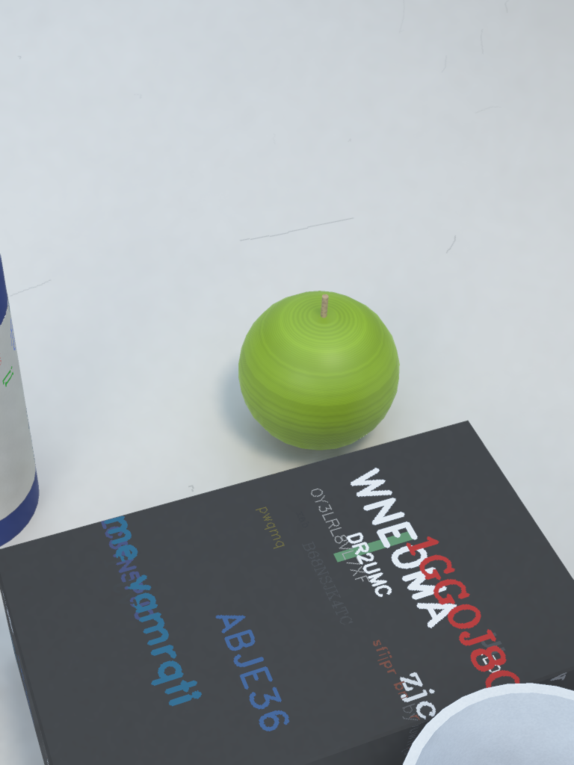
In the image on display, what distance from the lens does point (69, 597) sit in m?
0.375

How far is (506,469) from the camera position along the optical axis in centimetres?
50.3

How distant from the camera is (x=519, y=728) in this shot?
35.0 centimetres

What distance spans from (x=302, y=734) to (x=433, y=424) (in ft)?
0.657

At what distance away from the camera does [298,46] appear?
0.731 metres

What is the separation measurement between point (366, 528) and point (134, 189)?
11.44 inches

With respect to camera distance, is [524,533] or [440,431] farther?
[440,431]

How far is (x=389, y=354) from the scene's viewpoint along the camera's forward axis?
0.478 meters

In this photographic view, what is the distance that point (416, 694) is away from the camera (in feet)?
1.171

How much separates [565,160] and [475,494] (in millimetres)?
308

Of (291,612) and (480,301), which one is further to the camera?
(480,301)

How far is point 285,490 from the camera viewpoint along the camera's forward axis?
0.409 meters

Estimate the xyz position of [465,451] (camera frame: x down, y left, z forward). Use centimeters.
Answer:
(2.4, -6.3, 42.4)

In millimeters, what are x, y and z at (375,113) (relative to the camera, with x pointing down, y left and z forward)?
(-153, -50, 684)

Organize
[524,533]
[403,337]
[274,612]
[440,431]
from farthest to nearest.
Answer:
[403,337]
[440,431]
[524,533]
[274,612]

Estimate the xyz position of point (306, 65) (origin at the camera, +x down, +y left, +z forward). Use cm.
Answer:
(-18.9, -1.1, 71.6)

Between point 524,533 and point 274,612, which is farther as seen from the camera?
point 524,533

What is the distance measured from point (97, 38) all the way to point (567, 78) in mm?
283

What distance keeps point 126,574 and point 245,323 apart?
199 mm

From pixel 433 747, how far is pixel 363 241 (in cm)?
31.9

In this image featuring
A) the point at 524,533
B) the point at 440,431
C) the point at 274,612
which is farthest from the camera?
the point at 440,431

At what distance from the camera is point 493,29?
29.74 inches

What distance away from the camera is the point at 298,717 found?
35.0 centimetres
